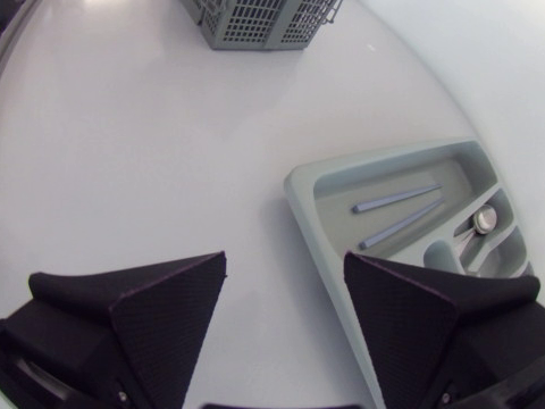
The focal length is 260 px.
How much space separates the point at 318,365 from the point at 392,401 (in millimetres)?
100

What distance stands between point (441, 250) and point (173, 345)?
0.697 ft

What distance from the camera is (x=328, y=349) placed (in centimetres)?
16.0

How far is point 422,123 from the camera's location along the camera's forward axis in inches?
14.08

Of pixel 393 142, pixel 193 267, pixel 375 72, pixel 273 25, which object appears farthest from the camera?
pixel 375 72

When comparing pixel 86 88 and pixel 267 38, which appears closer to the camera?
pixel 86 88

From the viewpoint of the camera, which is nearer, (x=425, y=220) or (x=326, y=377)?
(x=326, y=377)

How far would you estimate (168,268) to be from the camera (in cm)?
7.3

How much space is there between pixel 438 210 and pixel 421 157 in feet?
0.24

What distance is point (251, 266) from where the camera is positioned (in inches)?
6.63

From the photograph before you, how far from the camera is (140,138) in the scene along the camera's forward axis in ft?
0.58

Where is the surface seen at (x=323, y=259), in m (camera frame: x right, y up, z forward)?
(0.030, -0.034, 0.152)

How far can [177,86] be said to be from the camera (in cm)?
20.8

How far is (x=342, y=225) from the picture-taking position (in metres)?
0.21

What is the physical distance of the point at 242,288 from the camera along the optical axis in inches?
6.30

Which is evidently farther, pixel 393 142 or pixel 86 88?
pixel 393 142

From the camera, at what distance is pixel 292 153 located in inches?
8.72

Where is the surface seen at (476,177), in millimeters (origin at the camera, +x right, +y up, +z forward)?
(321, 38, 313)

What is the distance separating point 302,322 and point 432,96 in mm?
531

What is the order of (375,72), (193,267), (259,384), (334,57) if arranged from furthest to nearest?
1. (375,72)
2. (334,57)
3. (259,384)
4. (193,267)

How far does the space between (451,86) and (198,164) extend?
0.70 metres

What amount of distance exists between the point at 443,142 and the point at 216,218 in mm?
261

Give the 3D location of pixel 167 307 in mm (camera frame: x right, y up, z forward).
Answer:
(-30, -29, 64)
